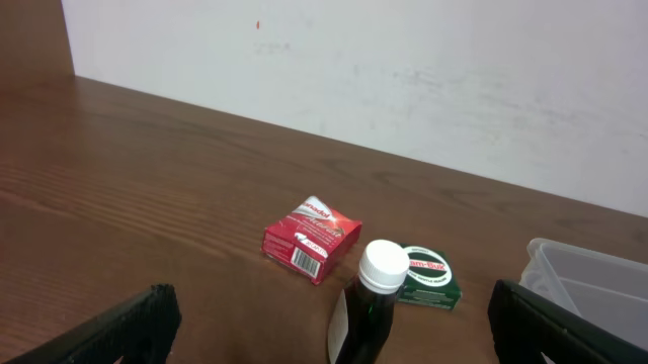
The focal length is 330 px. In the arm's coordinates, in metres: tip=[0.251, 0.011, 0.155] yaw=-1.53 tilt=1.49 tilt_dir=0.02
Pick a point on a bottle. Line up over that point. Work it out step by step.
Bottle: pixel (362, 313)
Spot straight below the gripper: below the picture
Gap right in the picture: about 0.047 m
Gap up in the picture: about 0.075 m
Picture right, in the arm's axes = (cos(yaw), sin(yaw)) = (cos(-1.53), sin(-1.53)) = (0.041, -0.999)
Picture up, in the arm's axes = (-sin(yaw), cos(yaw)) = (0.999, 0.041)
Move = gap right * picture right + gap up * picture up = 0.047 * (0.041, -0.999) + 0.075 * (0.999, 0.041) = (0.077, -0.044) m
Target = tip + move = (0.251, 0.011) + (0.077, -0.044) = (0.328, -0.033) m
Length of the move = sqrt(0.077^2 + (-0.044)^2) = 0.089 m
Lined up before moving (within 0.02 m)? 0.089 >= 0.02, so no
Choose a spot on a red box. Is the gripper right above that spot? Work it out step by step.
Red box: pixel (309, 239)
Spot straight below the gripper: below the picture
Gap right in the picture: about 0.013 m
Gap up in the picture: about 0.180 m
Picture right, in the arm's axes = (cos(yaw), sin(yaw)) = (cos(-1.53), sin(-1.53)) = (0.041, -0.999)
Picture up, in the arm's axes = (-sin(yaw), cos(yaw)) = (0.999, 0.041)
Move = gap right * picture right + gap up * picture up = 0.013 * (0.041, -0.999) + 0.180 * (0.999, 0.041) = (0.180, -0.006) m
Target = tip + move = (0.251, 0.011) + (0.180, -0.006) = (0.431, 0.005) m
Length of the move = sqrt(0.180^2 + (-0.006)^2) = 0.180 m
Lined up (within 0.02 m)? 0.180 >= 0.02, so no
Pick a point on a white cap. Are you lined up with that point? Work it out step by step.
White cap: pixel (386, 259)
Spot straight below the gripper: below the picture
Gap right in the picture: about 0.052 m
Gap up in the picture: about 0.086 m
Picture right, in the arm's axes = (cos(yaw), sin(yaw)) = (cos(-1.53), sin(-1.53)) = (0.041, -0.999)
Picture up, in the arm's axes = (-sin(yaw), cos(yaw)) = (0.999, 0.041)
Move = gap right * picture right + gap up * picture up = 0.052 * (0.041, -0.999) + 0.086 * (0.999, 0.041) = (0.088, -0.048) m
Target = tip + move = (0.251, 0.011) + (0.088, -0.048) = (0.339, -0.037) m
Length of the move = sqrt(0.088^2 + (-0.048)^2) = 0.100 m
Lined up (within 0.02 m)? 0.100 >= 0.02, so no
